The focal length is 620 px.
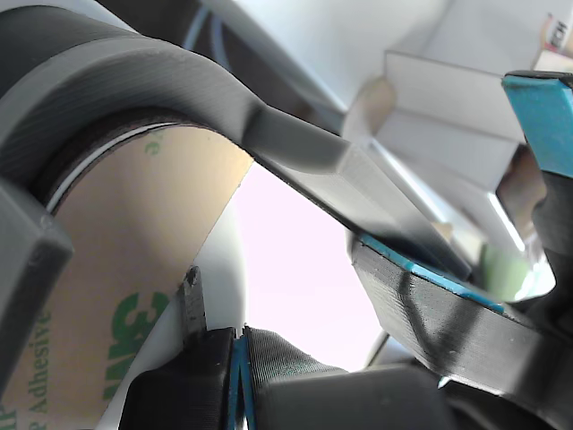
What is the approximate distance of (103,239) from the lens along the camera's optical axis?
89 mm

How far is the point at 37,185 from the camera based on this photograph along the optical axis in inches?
3.23

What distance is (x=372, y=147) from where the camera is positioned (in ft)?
1.035

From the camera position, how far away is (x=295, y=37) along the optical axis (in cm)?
24.4

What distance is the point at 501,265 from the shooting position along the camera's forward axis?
1.534 feet

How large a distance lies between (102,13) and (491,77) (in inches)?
7.26

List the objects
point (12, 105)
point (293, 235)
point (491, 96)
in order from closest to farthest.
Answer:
point (12, 105) < point (293, 235) < point (491, 96)

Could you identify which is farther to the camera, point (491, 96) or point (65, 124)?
point (491, 96)

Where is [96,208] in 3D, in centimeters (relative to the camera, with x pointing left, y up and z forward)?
(2.9, 0.3, 8.5)

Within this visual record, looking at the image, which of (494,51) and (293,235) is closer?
(293,235)

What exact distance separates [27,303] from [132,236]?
2.9 cm

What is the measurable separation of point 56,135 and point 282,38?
0.563 feet

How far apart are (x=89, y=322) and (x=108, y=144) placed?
0.098ft

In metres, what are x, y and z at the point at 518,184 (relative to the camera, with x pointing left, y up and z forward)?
(-0.121, 0.024, 0.315)

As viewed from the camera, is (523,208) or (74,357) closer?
(74,357)

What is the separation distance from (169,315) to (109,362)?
14 mm

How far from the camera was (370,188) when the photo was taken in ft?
0.366

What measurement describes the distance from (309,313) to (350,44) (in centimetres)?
16.3

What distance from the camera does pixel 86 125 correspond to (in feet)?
0.283

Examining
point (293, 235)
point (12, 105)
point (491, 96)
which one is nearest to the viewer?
point (12, 105)

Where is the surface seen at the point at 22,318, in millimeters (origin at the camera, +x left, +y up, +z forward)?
(33, -11, 66)

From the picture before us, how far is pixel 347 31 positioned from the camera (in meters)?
0.265

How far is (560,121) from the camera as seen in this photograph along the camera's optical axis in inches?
5.34
